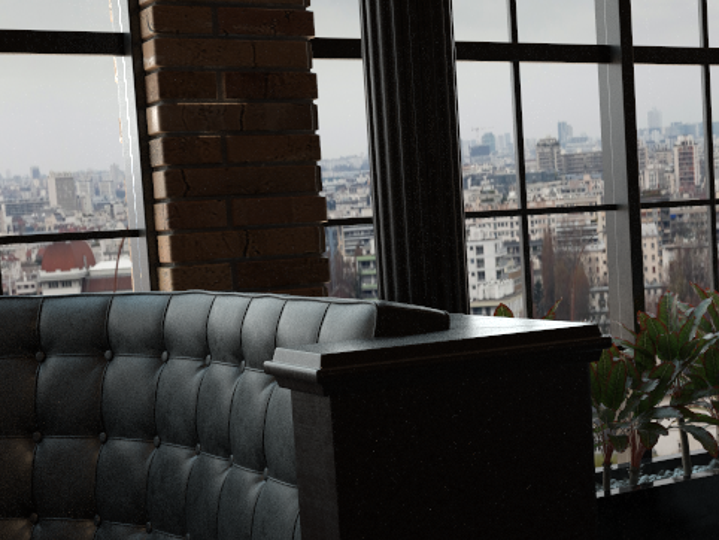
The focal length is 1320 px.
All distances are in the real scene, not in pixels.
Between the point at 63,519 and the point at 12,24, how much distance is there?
154cm

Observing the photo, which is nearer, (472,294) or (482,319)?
(482,319)

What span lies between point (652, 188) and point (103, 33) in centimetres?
200

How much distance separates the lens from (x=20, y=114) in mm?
3793

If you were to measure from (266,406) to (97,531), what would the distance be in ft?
2.41

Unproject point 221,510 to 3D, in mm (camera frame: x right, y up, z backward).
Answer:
(-247, -436, -2420)

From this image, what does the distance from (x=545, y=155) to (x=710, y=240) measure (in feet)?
2.60

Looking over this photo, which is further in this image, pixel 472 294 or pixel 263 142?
pixel 472 294

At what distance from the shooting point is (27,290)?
12.5 ft

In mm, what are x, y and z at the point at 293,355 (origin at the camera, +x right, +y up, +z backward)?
(-91, -120, -1864)

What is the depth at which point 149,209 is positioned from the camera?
3.86 m

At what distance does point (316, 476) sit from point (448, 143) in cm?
116

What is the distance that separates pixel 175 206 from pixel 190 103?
0.29 metres

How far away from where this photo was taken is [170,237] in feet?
12.3

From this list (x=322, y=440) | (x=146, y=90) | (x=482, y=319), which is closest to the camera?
(x=322, y=440)

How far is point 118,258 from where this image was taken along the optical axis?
391 centimetres

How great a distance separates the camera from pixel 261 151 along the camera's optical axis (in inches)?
152

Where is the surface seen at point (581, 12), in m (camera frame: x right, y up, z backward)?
(0.77, 0.90, -4.59)

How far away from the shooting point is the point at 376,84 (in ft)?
9.36

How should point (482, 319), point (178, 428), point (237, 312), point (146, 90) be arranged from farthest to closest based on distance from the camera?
point (146, 90) > point (178, 428) > point (237, 312) > point (482, 319)

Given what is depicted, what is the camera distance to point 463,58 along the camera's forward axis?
4370 millimetres

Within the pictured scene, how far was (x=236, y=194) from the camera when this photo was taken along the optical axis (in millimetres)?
3842
